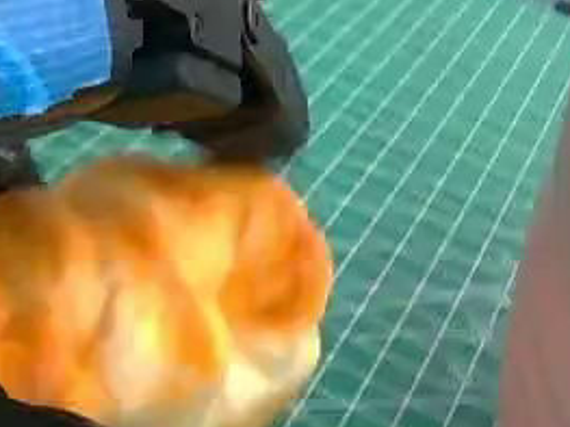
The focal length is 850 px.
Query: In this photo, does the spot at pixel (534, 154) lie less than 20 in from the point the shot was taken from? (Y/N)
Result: Y
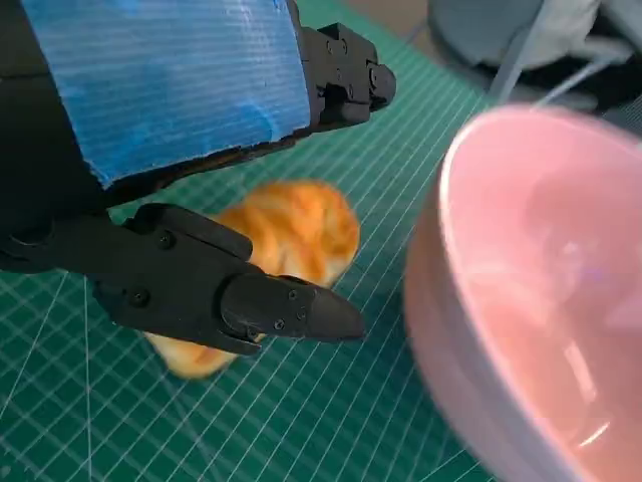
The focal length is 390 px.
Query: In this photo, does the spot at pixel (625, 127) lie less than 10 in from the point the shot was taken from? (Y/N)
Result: N
